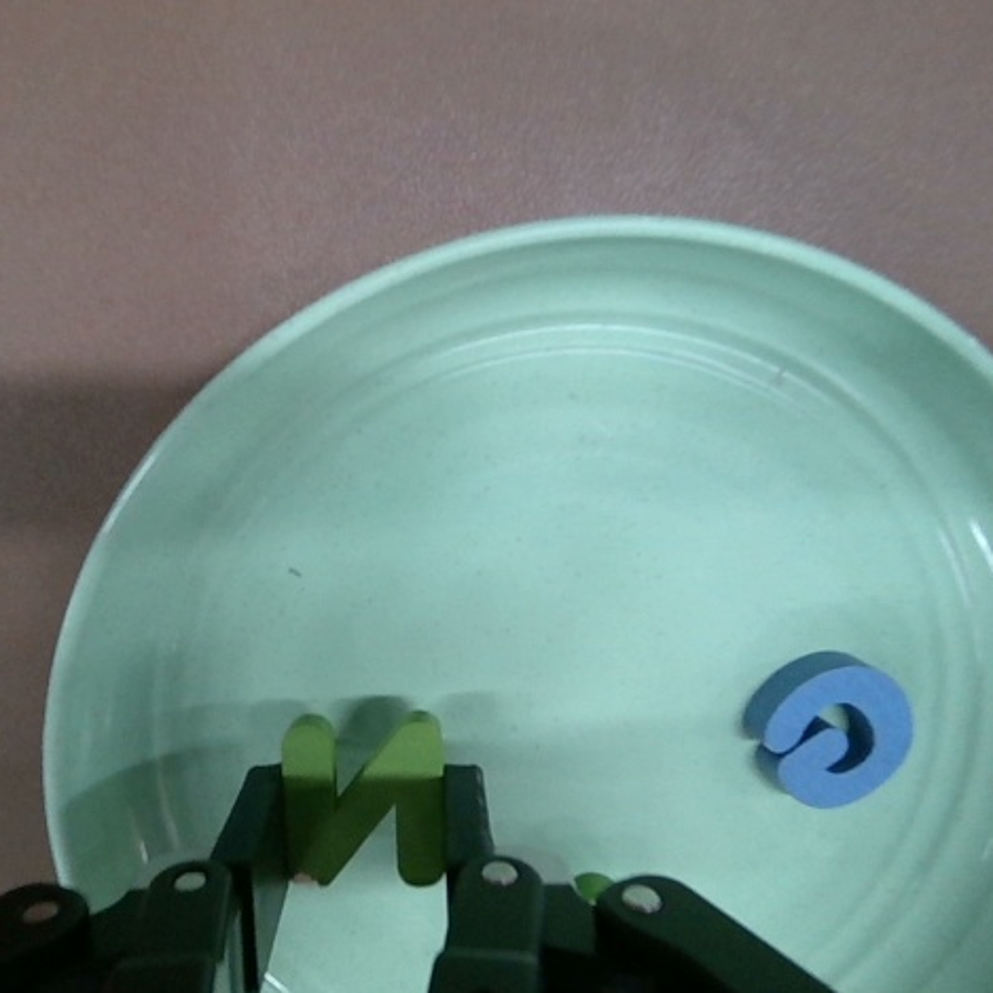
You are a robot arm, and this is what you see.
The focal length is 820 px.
Question: The blue letter — how wide is it in reality?
Answer: 2.8 centimetres

Question: Estimate the distance between the camera and the mint green plate.
Answer: 15.7 centimetres

Question: What's the depth to the blue letter?
Answer: 16.4 centimetres

